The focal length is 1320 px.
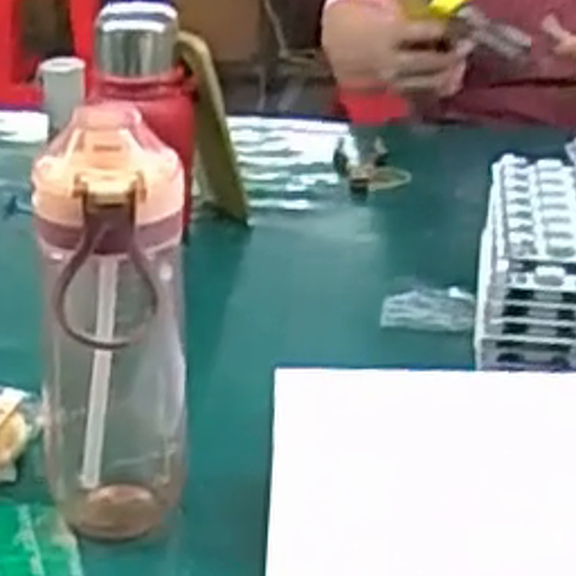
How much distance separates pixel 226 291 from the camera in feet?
3.18

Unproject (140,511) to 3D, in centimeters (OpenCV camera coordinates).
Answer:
(-7.9, 12.0, 70.5)

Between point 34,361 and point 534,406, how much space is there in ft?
1.02

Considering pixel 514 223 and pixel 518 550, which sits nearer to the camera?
pixel 518 550

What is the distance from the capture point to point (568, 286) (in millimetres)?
810

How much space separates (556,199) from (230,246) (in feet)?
0.86

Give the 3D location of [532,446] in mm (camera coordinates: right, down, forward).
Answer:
(144, 93, 786)

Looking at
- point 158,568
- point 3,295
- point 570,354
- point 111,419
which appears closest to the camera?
point 158,568

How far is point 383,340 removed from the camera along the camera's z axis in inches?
35.44

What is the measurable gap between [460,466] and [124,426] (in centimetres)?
20.4

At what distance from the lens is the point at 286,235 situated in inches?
42.79

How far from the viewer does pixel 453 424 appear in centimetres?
78.9

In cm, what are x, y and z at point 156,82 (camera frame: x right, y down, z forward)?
(-10.3, -16.2, 102.7)

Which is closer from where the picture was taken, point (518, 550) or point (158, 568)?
point (158, 568)

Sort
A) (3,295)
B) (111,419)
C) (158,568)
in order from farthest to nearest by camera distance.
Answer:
(3,295) > (111,419) > (158,568)

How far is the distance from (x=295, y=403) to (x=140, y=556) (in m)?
0.15

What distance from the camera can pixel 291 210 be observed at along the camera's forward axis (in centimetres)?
112.8

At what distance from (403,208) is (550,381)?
38.8 cm

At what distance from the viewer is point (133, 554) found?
680 mm

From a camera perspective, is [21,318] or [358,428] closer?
[358,428]

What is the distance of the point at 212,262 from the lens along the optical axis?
1036 millimetres

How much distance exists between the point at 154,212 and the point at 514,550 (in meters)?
0.33

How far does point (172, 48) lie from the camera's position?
1033 mm
